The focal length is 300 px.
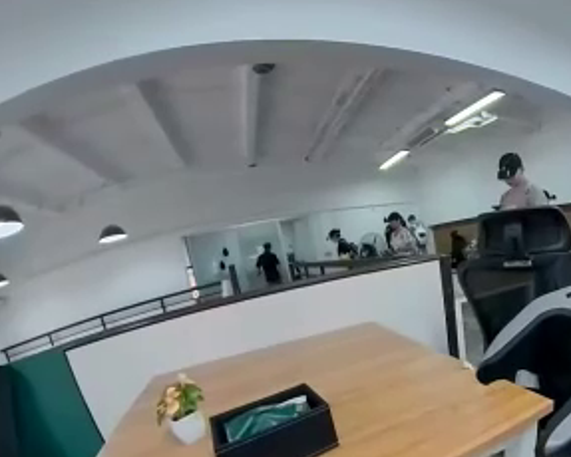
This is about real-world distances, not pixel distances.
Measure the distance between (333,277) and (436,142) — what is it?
5.948 metres

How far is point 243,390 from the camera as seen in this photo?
33.65 inches

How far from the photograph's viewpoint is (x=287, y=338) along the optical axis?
1304 mm

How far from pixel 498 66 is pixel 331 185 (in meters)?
5.451

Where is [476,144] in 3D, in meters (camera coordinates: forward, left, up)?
(5.281, -3.546, 1.903)

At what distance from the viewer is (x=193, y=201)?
6945 mm

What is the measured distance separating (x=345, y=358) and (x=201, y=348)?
66.9 cm

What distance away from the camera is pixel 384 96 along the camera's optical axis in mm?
4740

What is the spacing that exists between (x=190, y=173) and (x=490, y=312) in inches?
269.30

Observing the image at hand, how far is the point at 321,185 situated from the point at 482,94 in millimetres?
4054

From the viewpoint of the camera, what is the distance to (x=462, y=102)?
4214 millimetres

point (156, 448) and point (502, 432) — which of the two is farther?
point (156, 448)

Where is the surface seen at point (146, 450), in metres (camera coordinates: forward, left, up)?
(0.620, 0.379, -0.487)

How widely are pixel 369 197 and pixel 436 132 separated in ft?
8.515

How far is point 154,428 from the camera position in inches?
28.98

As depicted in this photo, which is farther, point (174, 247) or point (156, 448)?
point (174, 247)

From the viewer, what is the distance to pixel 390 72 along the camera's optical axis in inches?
161.23

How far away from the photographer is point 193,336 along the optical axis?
127.6 cm

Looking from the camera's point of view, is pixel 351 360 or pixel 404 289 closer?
pixel 351 360

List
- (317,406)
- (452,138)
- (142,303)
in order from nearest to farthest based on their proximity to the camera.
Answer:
(317,406), (452,138), (142,303)

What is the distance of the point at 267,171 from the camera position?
7079 millimetres

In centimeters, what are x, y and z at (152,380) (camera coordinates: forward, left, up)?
(119.6, 59.5, -58.4)

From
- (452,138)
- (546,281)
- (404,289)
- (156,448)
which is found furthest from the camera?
(452,138)
